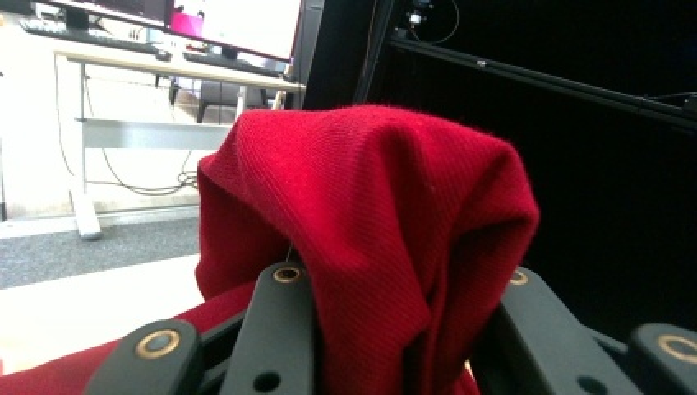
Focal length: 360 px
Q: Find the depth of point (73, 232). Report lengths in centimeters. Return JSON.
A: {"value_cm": 146.0}
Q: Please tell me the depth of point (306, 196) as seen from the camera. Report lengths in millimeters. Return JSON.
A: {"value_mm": 69}
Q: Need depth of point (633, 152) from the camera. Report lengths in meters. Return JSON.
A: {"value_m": 0.929}
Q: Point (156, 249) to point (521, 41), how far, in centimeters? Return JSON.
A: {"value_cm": 160.0}
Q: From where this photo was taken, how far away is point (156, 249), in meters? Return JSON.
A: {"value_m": 1.525}
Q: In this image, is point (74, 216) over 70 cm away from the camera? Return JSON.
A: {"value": true}
